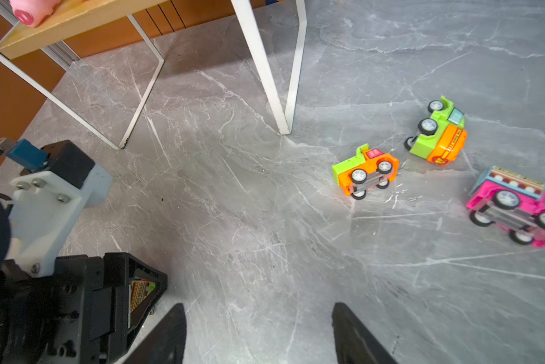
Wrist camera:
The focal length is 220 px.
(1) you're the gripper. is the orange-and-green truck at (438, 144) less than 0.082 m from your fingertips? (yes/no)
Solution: No
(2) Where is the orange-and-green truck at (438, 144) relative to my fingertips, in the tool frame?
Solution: 0.151 m to the right, then 0.037 m up, then 0.113 m forward
